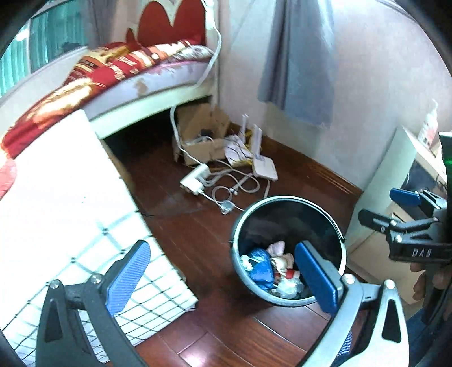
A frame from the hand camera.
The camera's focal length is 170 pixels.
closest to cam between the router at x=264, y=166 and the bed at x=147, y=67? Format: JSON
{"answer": "bed"}

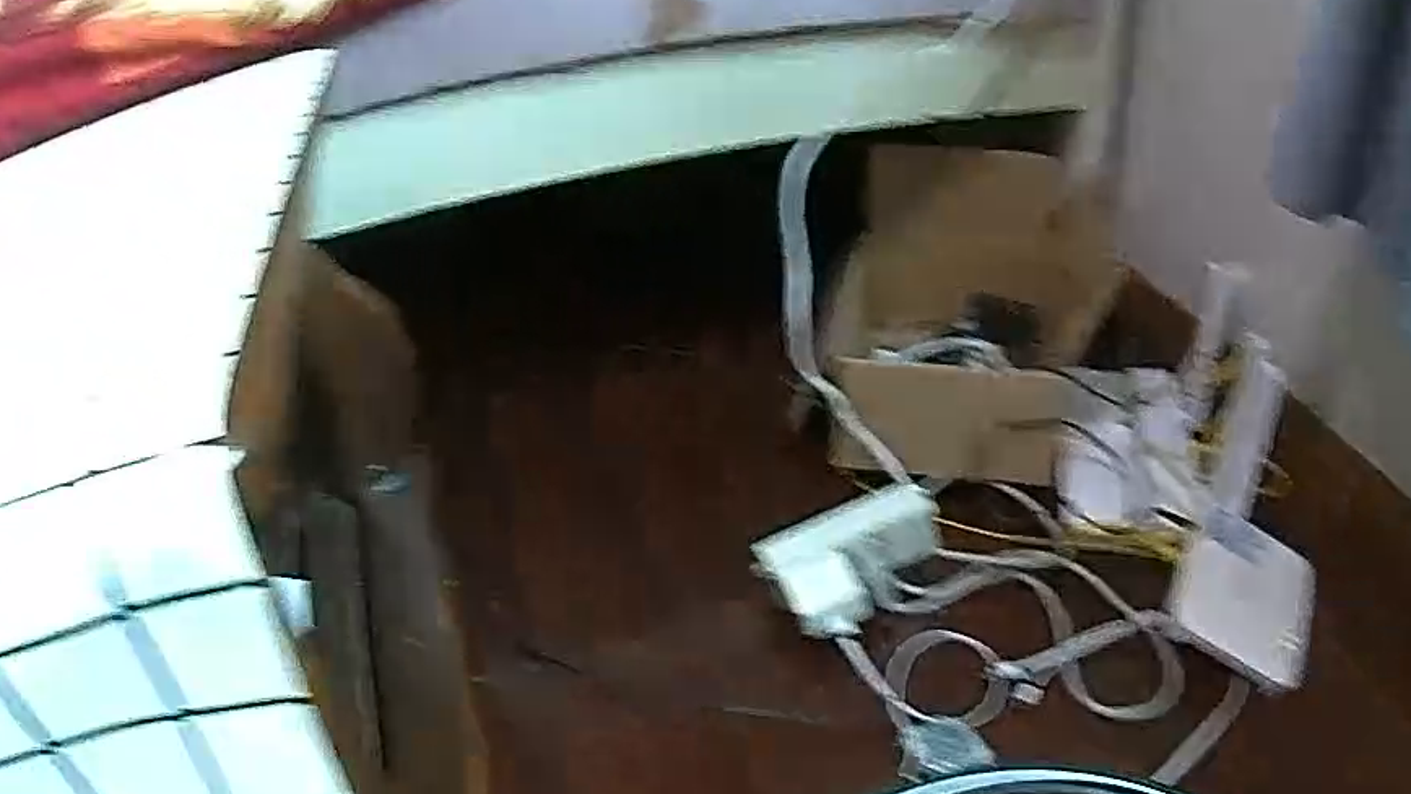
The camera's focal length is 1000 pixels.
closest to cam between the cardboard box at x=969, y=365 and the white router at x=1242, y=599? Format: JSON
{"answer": "white router"}

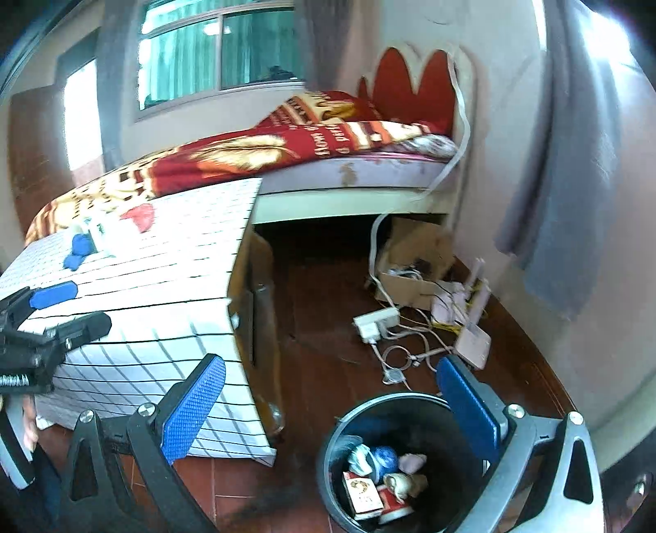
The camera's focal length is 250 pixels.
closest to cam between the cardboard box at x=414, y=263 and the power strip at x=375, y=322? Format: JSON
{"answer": "power strip"}

